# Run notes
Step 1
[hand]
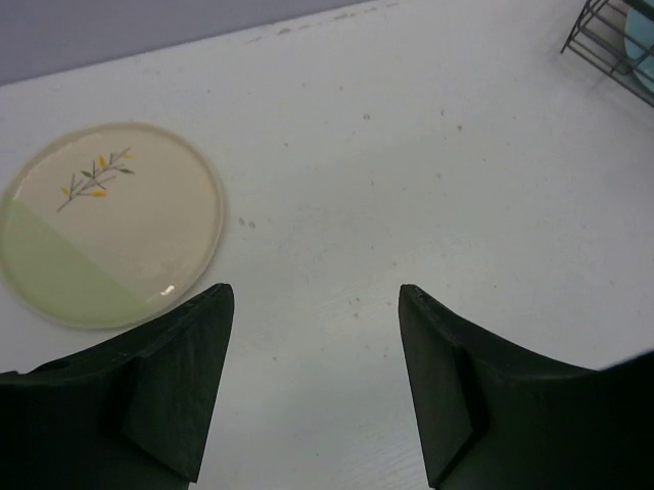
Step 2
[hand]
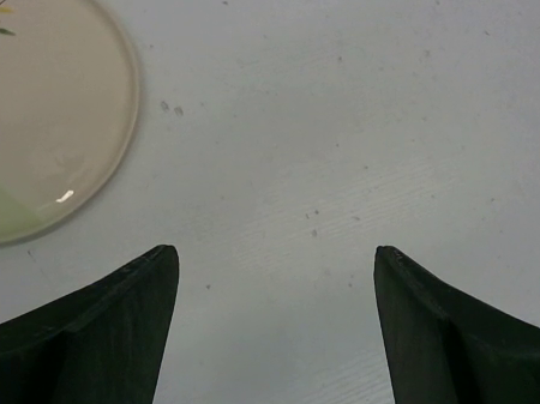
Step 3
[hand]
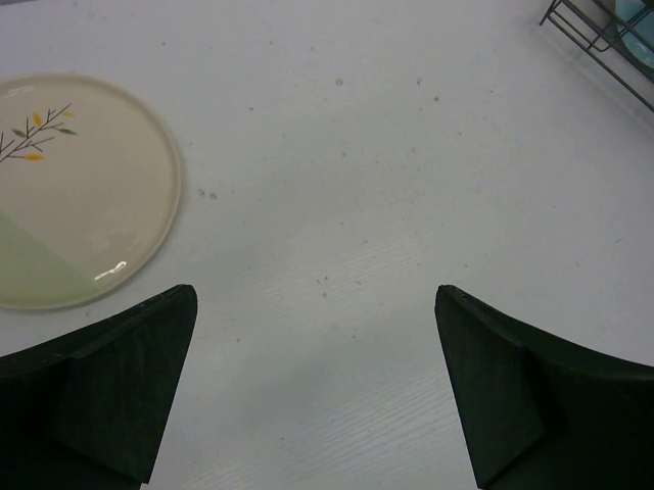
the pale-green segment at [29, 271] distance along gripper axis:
10.7 cm
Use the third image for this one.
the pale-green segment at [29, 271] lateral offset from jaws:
left by 23.7 cm
